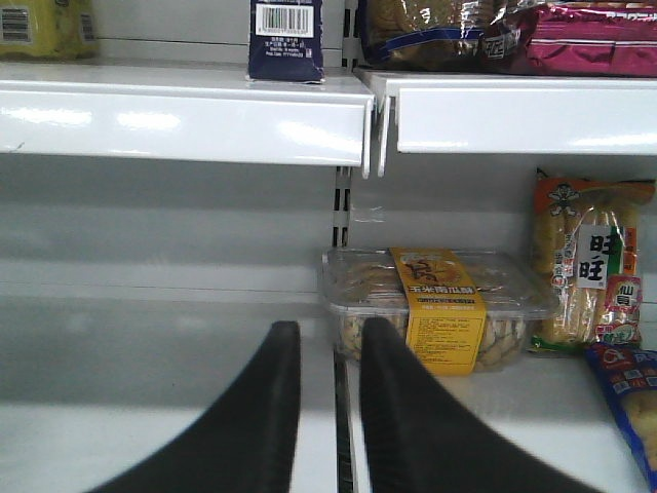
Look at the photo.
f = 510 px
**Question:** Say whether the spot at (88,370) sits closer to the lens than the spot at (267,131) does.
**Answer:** No.

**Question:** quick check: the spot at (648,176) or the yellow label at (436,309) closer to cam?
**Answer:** yellow label at (436,309)

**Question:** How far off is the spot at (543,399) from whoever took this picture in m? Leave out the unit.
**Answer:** 0.50

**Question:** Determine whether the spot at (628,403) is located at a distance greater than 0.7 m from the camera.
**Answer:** No.

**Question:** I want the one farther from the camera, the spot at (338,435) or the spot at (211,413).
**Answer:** spot at (338,435)

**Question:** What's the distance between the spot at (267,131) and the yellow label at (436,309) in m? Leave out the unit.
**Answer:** 0.30

